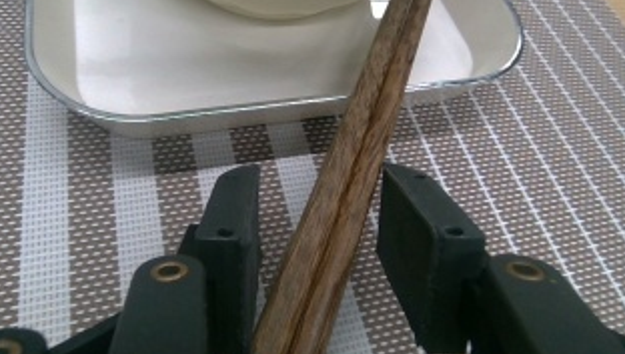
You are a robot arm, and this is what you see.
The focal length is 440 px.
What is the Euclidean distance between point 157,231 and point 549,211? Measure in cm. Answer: 11.7 centimeters
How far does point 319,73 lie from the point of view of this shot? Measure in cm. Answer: 14.6 centimeters
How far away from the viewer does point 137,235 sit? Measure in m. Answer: 0.109 meters
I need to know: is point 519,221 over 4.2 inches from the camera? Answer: yes
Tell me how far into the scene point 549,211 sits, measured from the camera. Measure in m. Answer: 0.140 meters
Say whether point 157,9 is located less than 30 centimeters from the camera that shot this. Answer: yes
